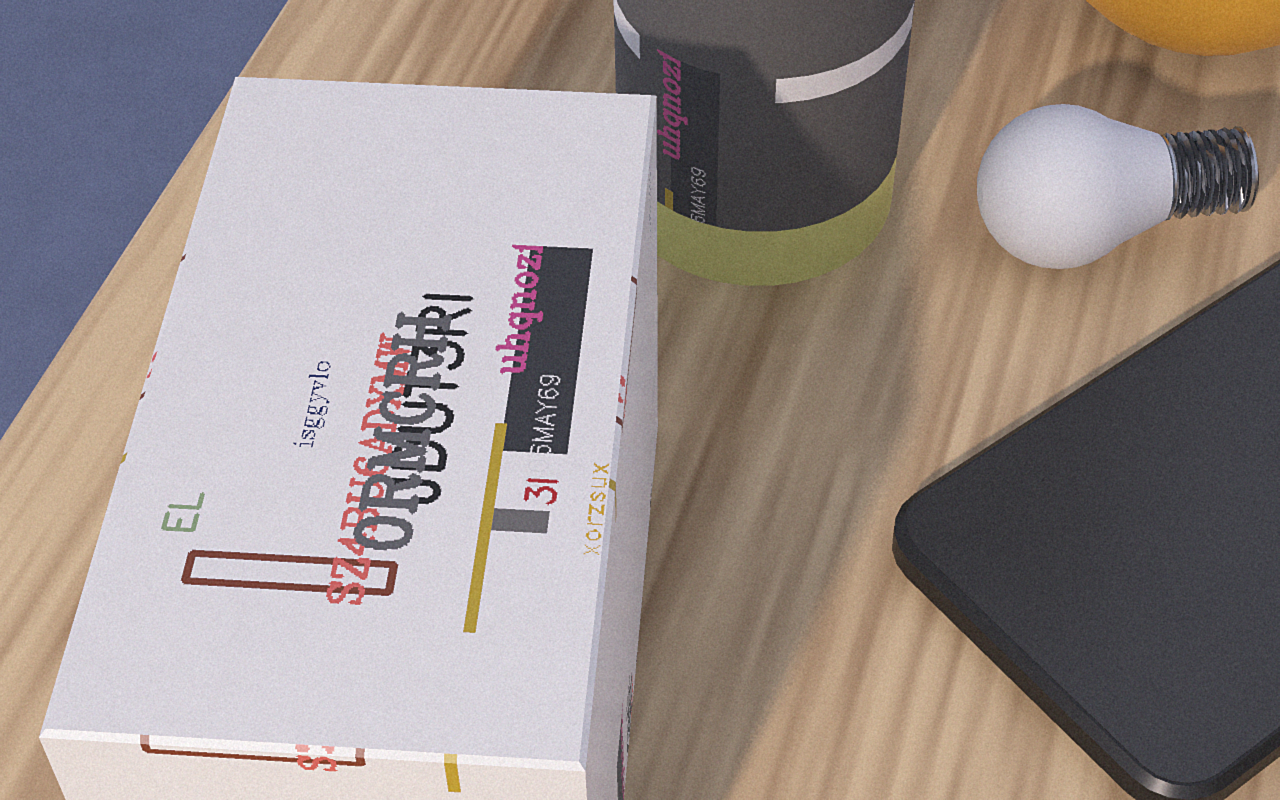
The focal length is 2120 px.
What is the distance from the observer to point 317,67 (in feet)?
1.492

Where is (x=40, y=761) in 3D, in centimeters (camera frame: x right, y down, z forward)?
(-9.8, 5.9, 34.6)

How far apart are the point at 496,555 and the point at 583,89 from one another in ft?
0.652

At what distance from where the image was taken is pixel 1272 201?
0.426 metres

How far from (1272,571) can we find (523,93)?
0.149 m

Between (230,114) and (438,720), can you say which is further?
(230,114)

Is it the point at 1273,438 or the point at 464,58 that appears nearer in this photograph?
the point at 1273,438

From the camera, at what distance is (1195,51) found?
1.440 ft

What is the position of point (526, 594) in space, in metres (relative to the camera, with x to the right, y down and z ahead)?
(-0.014, 0.024, 0.267)

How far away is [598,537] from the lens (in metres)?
0.272

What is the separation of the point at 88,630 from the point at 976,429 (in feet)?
0.597

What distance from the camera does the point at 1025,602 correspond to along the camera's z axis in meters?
0.354

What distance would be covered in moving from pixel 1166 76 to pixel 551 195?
0.190 m

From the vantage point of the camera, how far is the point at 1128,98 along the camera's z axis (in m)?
0.446

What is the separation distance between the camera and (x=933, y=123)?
44.2 centimetres

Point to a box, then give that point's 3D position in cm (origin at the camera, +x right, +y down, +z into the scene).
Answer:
[384,462], at (-3.4, 0.8, 28.0)

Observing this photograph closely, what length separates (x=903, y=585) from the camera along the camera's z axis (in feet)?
1.203

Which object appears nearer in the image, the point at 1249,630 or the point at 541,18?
the point at 1249,630
